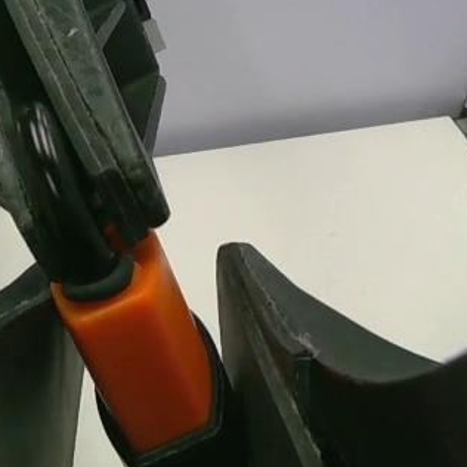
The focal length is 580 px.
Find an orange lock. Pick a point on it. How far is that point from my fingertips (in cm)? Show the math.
Where the fingertips would meet: pixel (154, 247), depth ~ 14.9 cm
Orange lock: pixel (136, 337), depth ~ 8.8 cm
Forward = object depth - fingertip depth = 8.8 - 14.9 = -6.1 cm
Right of the fingertips ~ -0.2 cm
Down from the fingertips ~ 0.6 cm
Straight-line distance = sqrt(forward**2 + right**2 + down**2) = sqrt((-6.1)**2 + (-0.2)**2 + 0.6**2) = 6.1 cm
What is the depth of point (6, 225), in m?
0.80
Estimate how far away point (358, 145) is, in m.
0.85
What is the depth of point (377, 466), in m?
0.05
